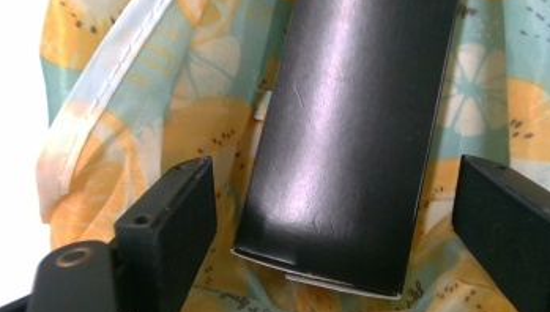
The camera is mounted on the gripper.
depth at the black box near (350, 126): 103mm.
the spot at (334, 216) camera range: 104mm.
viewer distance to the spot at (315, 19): 111mm.
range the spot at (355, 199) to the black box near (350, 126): 22mm.
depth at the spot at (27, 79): 200mm.
